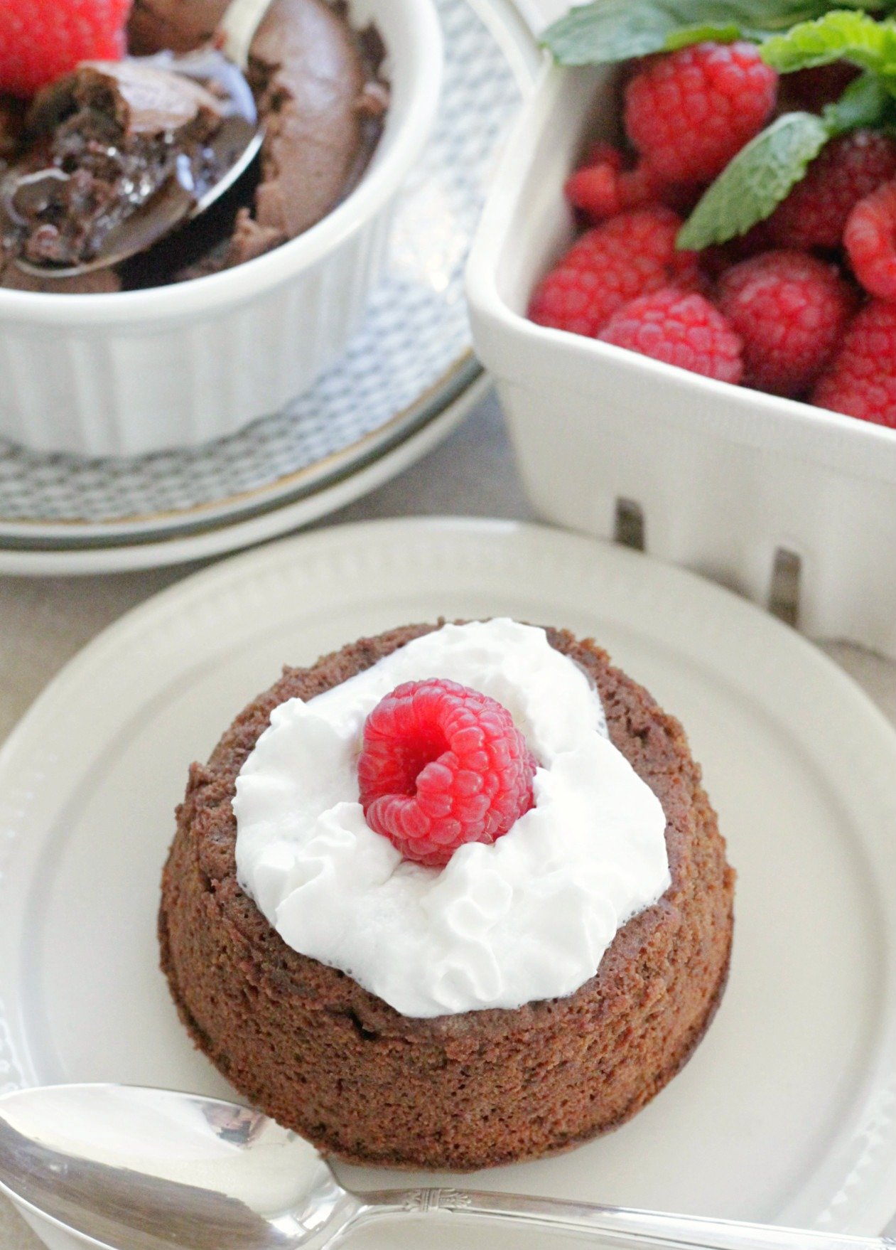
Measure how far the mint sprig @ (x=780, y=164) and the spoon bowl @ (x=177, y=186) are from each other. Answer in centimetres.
9.3
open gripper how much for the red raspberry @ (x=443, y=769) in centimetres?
2.2
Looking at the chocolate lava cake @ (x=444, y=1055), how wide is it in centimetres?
7.6
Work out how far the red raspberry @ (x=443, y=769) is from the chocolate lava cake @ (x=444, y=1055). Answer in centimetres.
3.9
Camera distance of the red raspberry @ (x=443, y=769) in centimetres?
28.3
